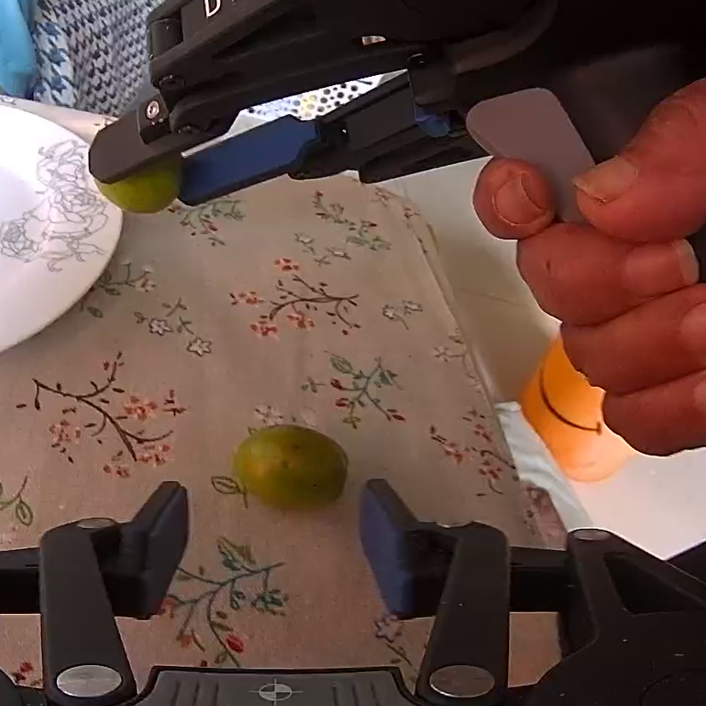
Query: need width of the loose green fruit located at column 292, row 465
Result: 3.7 centimetres
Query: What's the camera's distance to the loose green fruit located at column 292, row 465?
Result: 19.6 centimetres
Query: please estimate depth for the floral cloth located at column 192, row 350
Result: 24.9 centimetres
